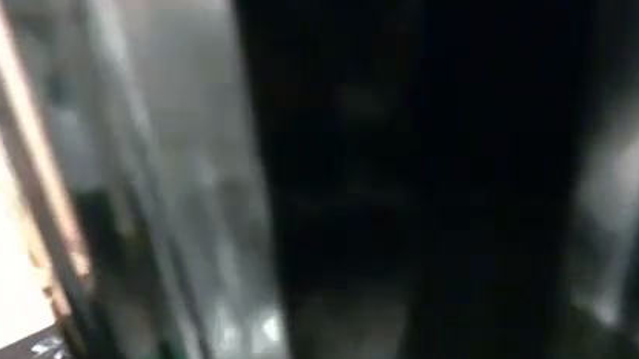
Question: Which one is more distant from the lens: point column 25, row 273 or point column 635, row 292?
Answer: point column 25, row 273

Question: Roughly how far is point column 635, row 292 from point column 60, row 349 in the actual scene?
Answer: approx. 67 mm

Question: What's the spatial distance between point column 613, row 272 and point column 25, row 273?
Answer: approx. 293 mm

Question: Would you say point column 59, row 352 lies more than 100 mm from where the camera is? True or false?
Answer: false

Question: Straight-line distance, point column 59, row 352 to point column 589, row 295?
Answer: approx. 62 mm

